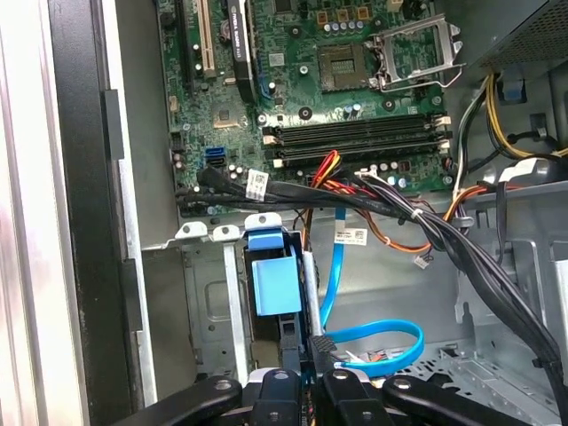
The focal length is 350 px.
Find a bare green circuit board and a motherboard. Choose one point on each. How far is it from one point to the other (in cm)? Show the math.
Bare green circuit board: at (296, 40), depth ≈ 31.3 cm
Motherboard: at (271, 89), depth ≈ 30.3 cm
Difference across the image ≈ 5.3 cm
Depth difference = 31.3 − 30.3 = 1.0 cm
Distance = √(difference across the image² + depth difference²) = √(5.3² + 1.0²) = 5.4 cm
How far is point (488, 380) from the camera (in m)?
0.26
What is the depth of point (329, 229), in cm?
31.9
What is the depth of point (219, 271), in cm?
31.8
